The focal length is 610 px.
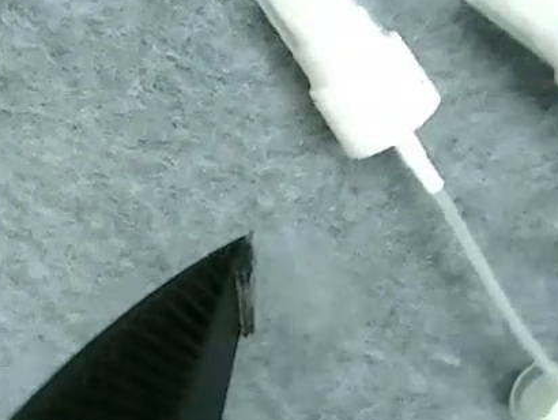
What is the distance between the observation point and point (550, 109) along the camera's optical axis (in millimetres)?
141

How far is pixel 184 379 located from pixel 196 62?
0.255 feet

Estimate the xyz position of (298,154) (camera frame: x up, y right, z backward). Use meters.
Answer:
(0.014, 0.005, -0.153)

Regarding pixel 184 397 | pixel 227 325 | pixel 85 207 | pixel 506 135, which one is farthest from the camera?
pixel 85 207

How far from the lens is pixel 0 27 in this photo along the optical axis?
145 millimetres

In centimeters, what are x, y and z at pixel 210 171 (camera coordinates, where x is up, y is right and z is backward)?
(1.0, -1.8, -15.8)

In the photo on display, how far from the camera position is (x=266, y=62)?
0.142 metres

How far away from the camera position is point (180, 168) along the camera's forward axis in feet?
0.521

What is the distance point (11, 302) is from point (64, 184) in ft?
0.158

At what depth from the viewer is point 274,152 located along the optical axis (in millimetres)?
154

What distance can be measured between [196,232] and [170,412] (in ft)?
0.269

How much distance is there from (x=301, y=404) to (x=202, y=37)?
4.61 inches

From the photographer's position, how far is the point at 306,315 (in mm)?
178

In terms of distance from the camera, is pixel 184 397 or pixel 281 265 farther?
pixel 281 265

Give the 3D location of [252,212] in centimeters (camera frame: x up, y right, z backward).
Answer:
(-0.1, -0.7, -16.3)

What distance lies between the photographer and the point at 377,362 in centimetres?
18.4

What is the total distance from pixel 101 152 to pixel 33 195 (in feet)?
0.084

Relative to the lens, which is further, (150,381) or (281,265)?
(281,265)

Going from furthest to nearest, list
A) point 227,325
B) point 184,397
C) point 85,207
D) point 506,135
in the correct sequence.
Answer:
point 85,207 > point 506,135 > point 227,325 > point 184,397

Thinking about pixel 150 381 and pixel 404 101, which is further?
pixel 404 101

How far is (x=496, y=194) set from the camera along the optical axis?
0.153 m

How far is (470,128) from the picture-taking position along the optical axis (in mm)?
145

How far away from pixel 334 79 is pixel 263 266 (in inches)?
2.51
